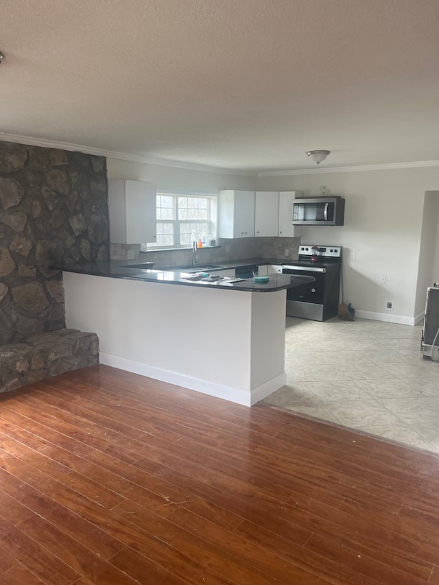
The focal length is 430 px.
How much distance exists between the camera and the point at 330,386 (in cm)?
386

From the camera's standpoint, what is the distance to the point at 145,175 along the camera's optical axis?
213 inches

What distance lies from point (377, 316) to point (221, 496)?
190 inches

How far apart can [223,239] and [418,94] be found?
4392 mm

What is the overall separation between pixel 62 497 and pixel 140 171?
401 centimetres

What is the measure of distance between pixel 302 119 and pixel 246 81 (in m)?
1.02

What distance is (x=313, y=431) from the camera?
303cm

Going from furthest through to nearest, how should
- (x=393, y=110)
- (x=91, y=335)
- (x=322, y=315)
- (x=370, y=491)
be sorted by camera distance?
(x=322, y=315) → (x=91, y=335) → (x=393, y=110) → (x=370, y=491)

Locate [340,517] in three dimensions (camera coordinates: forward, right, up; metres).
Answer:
(2.16, 0.61, -1.14)

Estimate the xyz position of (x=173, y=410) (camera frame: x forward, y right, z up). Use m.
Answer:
(3.35, -0.36, -0.93)

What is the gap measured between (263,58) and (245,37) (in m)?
0.25

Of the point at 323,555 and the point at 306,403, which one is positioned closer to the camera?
the point at 323,555

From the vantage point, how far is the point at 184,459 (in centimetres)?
267

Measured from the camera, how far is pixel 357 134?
3.79m

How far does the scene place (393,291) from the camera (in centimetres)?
624

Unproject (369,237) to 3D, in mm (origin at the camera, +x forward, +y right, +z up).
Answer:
(6359, 2235, 818)

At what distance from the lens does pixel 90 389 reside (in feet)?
12.4

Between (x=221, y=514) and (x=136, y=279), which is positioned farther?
(x=136, y=279)

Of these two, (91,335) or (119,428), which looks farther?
(91,335)

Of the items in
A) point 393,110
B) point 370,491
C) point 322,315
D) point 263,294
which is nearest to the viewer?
point 370,491

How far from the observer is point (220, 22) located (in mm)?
1641

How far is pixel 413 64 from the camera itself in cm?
206

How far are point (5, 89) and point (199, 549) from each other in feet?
8.92
